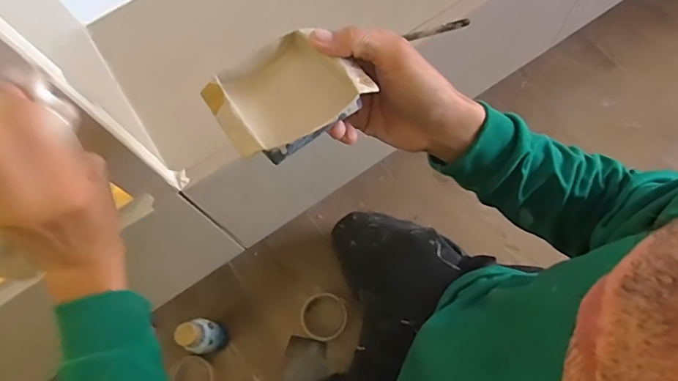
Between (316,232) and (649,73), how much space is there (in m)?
0.89

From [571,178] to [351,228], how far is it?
0.54 meters

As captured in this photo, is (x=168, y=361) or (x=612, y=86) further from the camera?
(x=612, y=86)

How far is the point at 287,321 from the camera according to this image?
3.160 feet

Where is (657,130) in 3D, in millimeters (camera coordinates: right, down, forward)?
(734, -139, 1082)

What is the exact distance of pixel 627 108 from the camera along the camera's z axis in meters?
1.10

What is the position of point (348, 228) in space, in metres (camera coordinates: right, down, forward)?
(0.018, 0.075, 0.920)

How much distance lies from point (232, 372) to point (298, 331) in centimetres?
15.2

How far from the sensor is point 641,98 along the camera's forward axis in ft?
3.67

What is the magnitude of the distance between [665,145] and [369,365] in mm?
900

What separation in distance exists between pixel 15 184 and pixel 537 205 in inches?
15.81

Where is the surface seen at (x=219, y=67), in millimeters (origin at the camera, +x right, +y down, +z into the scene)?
(-158, -163, 621)

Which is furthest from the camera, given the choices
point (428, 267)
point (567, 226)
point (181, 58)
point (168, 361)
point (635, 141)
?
point (635, 141)

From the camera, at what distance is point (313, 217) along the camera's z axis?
3.466ft

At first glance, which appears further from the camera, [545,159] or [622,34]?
[622,34]

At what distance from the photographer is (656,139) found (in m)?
1.09

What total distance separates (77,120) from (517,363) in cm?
34.9

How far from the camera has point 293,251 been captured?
3.300 ft

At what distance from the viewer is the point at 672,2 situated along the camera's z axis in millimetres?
1173

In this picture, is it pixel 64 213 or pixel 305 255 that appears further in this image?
pixel 305 255

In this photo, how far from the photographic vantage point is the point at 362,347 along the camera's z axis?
26.66 inches

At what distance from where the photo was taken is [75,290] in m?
0.35

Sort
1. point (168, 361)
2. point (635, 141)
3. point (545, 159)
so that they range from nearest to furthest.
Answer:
point (545, 159)
point (168, 361)
point (635, 141)
